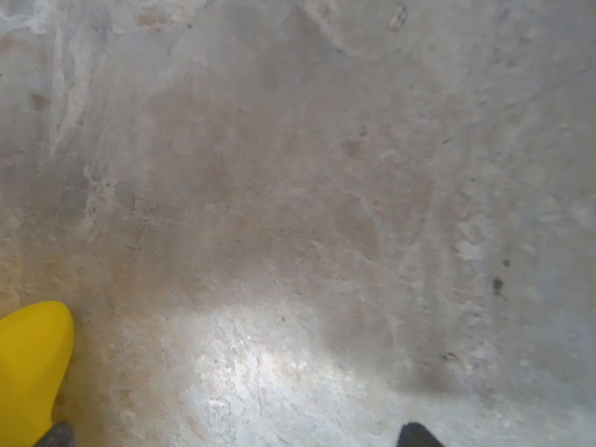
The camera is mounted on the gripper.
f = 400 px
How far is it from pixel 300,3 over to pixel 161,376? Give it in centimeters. 10.8 centimetres
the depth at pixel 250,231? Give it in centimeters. 10.9 centimetres
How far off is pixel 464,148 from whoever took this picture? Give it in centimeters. 10.0 centimetres
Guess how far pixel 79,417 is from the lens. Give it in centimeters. 13.1 centimetres
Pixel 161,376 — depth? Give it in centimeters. 12.3 centimetres
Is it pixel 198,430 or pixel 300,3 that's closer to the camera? Pixel 300,3
